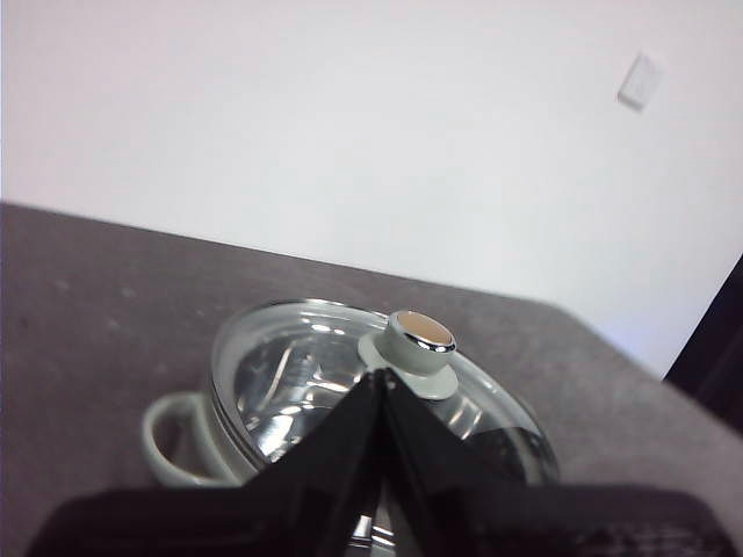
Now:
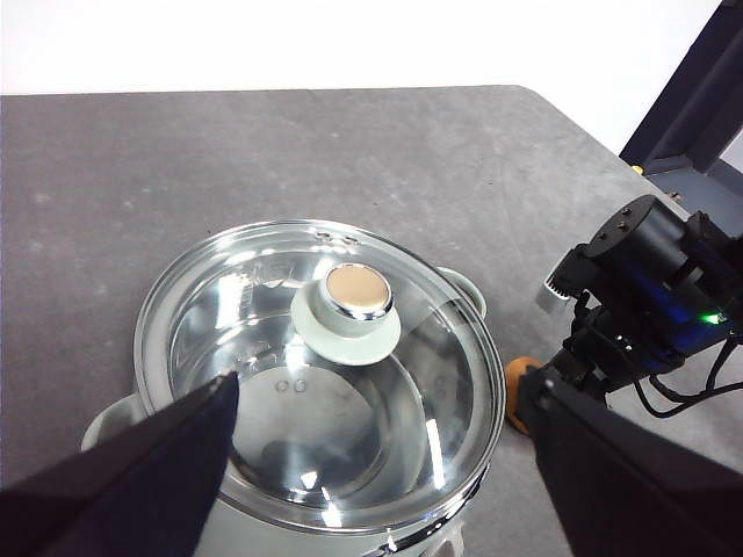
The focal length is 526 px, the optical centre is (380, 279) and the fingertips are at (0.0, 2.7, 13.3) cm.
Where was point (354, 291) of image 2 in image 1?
[419, 328]
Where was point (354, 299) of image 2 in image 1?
[419, 332]
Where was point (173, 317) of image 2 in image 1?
[244, 351]
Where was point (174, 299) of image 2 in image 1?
[246, 338]
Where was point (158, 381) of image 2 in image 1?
[226, 387]
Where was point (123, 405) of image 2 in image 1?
[187, 405]
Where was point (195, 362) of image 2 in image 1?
[254, 419]
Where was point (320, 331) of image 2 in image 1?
[383, 363]
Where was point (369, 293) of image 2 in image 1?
[433, 333]
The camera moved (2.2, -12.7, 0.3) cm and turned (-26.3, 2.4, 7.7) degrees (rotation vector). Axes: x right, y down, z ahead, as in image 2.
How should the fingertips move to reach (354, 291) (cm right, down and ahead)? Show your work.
Same point in image 1: (419, 328)
Lens distortion: small
Corrected for the turn = (419, 328) rotated by (26.3, -2.4, -7.7) degrees = (388, 74)
Shift in y = 74 - 291 = -217 px
Pixels from centre = 74 - 279 = -205 px
Depth = (focal length × move down - pixels from centre × move ahead) / shift = (526 × (-12.7) - (-205) × 0.3) / (-217) = (-6680.2 - (-61.5)) / (-217) = -6618.7 / (-217) = 30.5 cm
Right of the camera = (x - centre x) × depth / focal length = (354 - 380) × 30.5 / 526 = -1.5 cm
Down from the camera = (y - centre y) × depth / focal length = (291 - 279) × 30.5 / 526 = 0.7 cm
Offset = (right, down, depth) - fingertips = (-1.5, 0.7, 30.5) - (0.0, 2.7, 13.3) = (-1.5, -2.0, 17.2) cm
Would closing now pinch that exact spot? no
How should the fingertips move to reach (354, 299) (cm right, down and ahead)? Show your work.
Same point in image 1: (419, 332)
Lens distortion: small
Corrected for the turn = (419, 332) rotated by (26.3, -2.4, -7.7) degrees = (388, 78)
Shift in y = 78 - 299 = -221 px
Pixels from centre = 78 - 279 = -201 px
Depth = (focal length × move down - pixels from centre × move ahead) / shift = (526 × (-12.7) - (-201) × 0.3) / (-221) = (-6680.2 - (-60.3)) / (-221) = -6619.9 / (-221) = 30.0 cm
Right of the camera = (x - centre x) × depth / focal length = (354 - 380) × 30.0 / 526 = -1.5 cm
Down from the camera = (y - centre y) × depth / focal length = (299 - 279) × 30.0 / 526 = 1.1 cm
Offset = (right, down, depth) - fingertips = (-1.5, 1.1, 30.0) - (0.0, 2.7, 13.3) = (-1.5, -1.6, 16.7) cm
Would closing now pinch that exact spot? no
